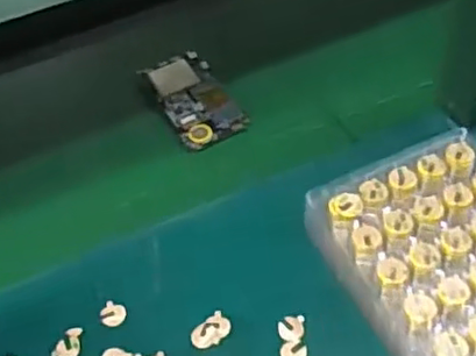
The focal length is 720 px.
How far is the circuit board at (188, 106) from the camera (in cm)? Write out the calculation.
Edge pixels: (168, 59), (220, 141)
True size ≈ 9.0 cm
Size in pixels = √((220 - 168)² + (141 - 59)²) = 97 px
Distance from the camera = focal length × true size / size in pixels = 720 × 9.0 / 97 = 66.8 cm
